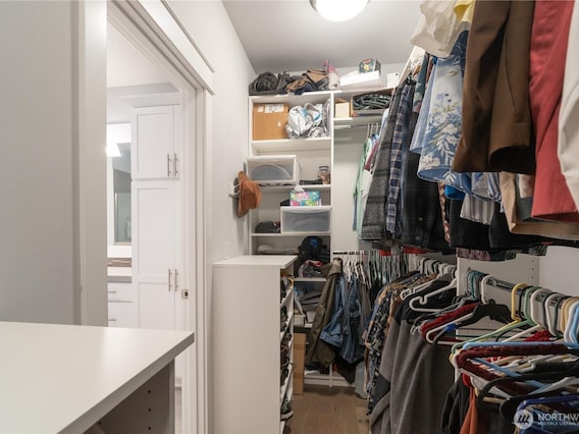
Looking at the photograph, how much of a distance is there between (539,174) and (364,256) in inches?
88.0

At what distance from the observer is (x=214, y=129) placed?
1761 millimetres

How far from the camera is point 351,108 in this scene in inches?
95.4

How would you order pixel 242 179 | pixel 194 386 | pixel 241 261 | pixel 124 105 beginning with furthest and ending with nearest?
1. pixel 124 105
2. pixel 242 179
3. pixel 241 261
4. pixel 194 386

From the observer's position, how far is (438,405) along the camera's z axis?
1032mm

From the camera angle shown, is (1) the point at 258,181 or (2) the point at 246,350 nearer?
(2) the point at 246,350

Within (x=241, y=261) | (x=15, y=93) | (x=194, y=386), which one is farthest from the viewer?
(x=241, y=261)

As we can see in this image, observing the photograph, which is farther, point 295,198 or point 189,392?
point 295,198

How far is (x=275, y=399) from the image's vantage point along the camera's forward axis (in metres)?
1.64

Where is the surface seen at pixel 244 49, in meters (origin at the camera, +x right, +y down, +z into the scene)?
(-0.38, -1.41, 2.38)

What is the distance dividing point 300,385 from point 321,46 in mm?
2815

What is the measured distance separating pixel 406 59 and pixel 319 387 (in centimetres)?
301

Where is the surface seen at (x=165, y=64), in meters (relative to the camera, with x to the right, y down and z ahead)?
(-0.59, -0.72, 1.32)

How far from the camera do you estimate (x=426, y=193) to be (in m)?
1.14

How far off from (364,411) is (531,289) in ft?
5.91

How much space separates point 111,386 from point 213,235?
4.70ft

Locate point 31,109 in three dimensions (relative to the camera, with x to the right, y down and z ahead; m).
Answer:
(-0.59, -0.25, 0.63)

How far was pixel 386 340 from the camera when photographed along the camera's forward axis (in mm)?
1311

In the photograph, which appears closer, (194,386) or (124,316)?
(194,386)

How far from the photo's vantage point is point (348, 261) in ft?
8.73

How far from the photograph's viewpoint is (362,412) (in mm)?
2099

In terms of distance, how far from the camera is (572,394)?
529 millimetres

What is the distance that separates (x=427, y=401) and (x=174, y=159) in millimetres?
1950
